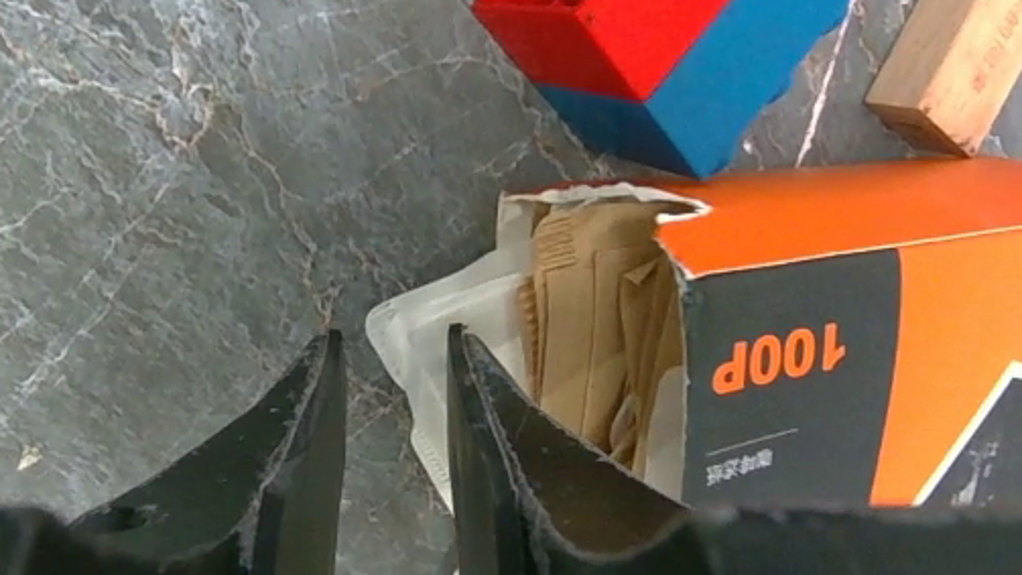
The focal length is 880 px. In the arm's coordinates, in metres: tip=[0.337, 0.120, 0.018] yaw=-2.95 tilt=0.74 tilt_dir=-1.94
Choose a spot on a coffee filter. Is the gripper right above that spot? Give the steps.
Coffee filter: pixel (421, 372)
Where the gripper would land: (381, 340)
Error right in the picture ≈ 0.007 m
Error up in the picture ≈ -0.006 m
Picture right, in the arm's axes = (cos(yaw), sin(yaw)) = (cos(-2.95), sin(-2.95)) = (-0.982, -0.190)
Picture up, in the arm's axes = (-sin(yaw), cos(yaw)) = (0.190, -0.982)
Move = error right × picture right + error up × picture up = 0.007 × (-0.982, -0.190) + (-0.006) × (0.190, -0.982) = (-0.008, 0.005) m
Goal = tip + move = (0.337, 0.120) + (-0.008, 0.005) = (0.329, 0.125) m
Distance to move = √((-0.008)² + 0.005²) = 0.009 m
Lined up (within 0.02 m)? 0.009 < 0.02, so yes
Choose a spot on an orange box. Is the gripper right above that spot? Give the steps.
Orange box: pixel (970, 311)
Where the gripper would land: (381, 340)
Error right in the picture ≈ 0.083 m
Error up in the picture ≈ 0.008 m
Picture right, in the arm's axes = (cos(yaw), sin(yaw)) = (cos(-2.95), sin(-2.95)) = (-0.982, -0.190)
Picture up, in the arm's axes = (-sin(yaw), cos(yaw)) = (0.190, -0.982)
Move = error right × picture right + error up × picture up = 0.083 × (-0.982, -0.190) + 0.008 × (0.190, -0.982) = (-0.080, -0.024) m
Goal = tip + move = (0.337, 0.120) + (-0.080, -0.024) = (0.257, 0.096) m
Distance to move = √((-0.080)² + (-0.024)²) = 0.084 m
Lined up (within 0.02 m)? 0.084 ≥ 0.02, so no
